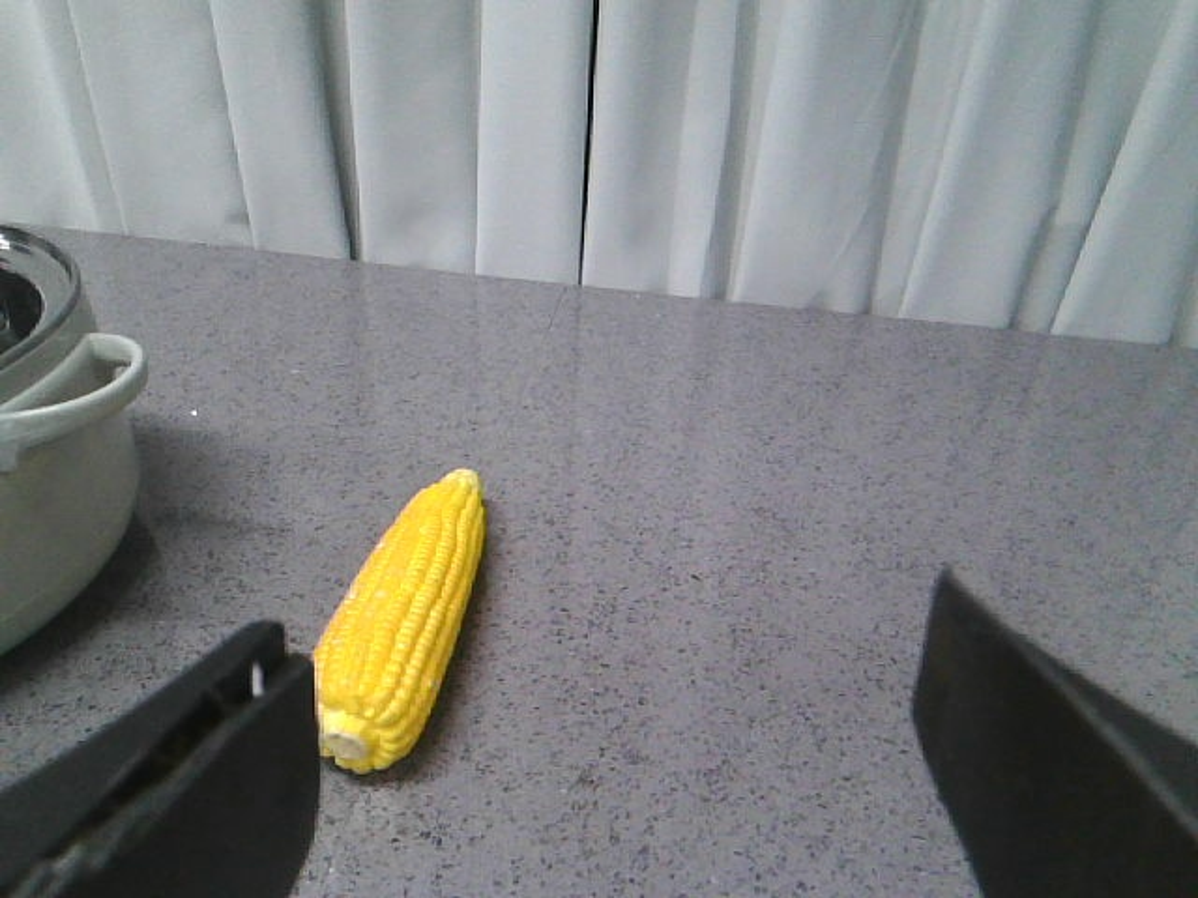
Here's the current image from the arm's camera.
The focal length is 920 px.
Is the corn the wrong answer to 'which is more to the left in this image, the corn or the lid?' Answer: yes
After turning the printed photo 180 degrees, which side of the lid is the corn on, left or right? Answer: left
